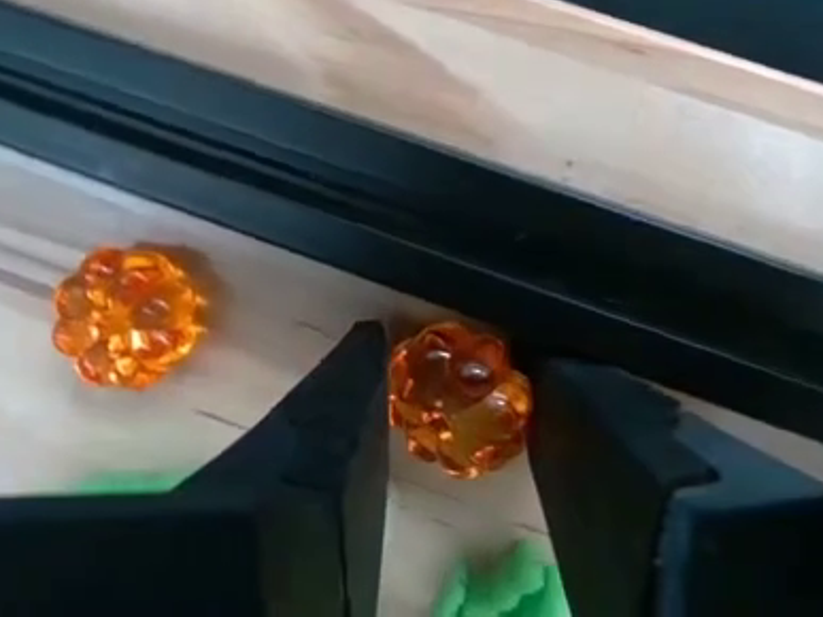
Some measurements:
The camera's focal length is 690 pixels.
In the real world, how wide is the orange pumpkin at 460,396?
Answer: ~1.9cm.
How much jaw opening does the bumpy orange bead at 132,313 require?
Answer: ~2.4cm.
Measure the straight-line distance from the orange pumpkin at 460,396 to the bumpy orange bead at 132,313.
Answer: ~5.3cm.
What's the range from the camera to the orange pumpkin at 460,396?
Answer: ~9.9cm.
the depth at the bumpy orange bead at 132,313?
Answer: ~10.9cm.
